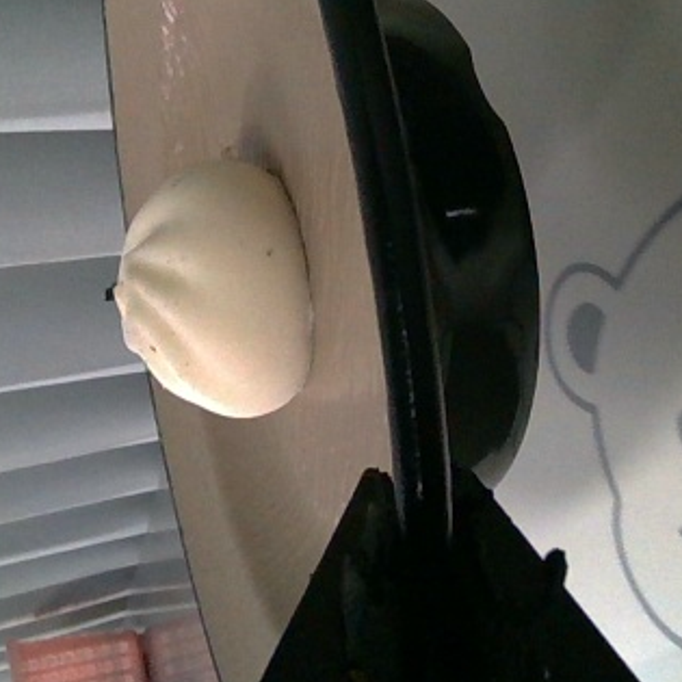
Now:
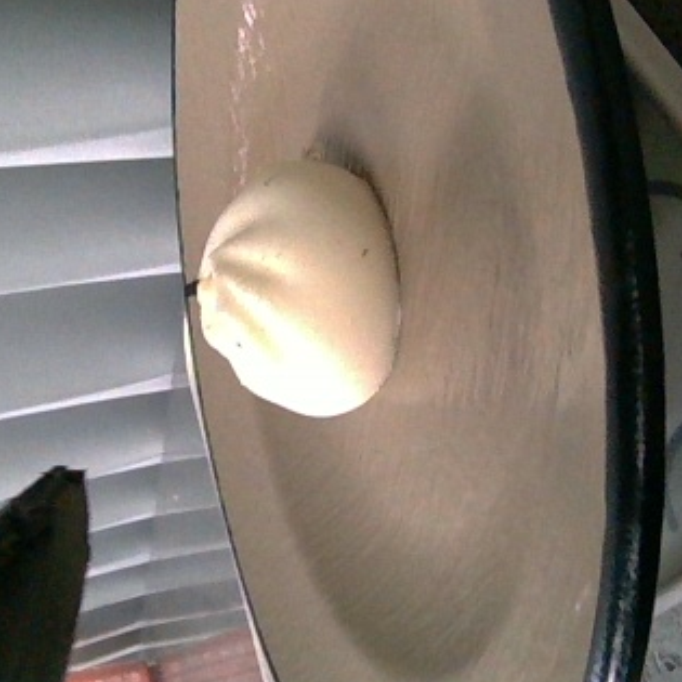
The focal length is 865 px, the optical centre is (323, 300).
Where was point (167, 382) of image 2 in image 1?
hidden
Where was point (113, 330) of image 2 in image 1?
hidden
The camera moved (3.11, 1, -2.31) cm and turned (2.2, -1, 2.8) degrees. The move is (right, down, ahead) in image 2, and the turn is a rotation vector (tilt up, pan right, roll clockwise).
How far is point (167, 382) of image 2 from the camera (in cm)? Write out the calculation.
Same point in image 1: hidden, so can't triangulate
Depth by eye ~ 67.2 cm
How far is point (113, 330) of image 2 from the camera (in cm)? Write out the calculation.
Same point in image 1: hidden, so can't triangulate
Depth by eye ~ 62.9 cm
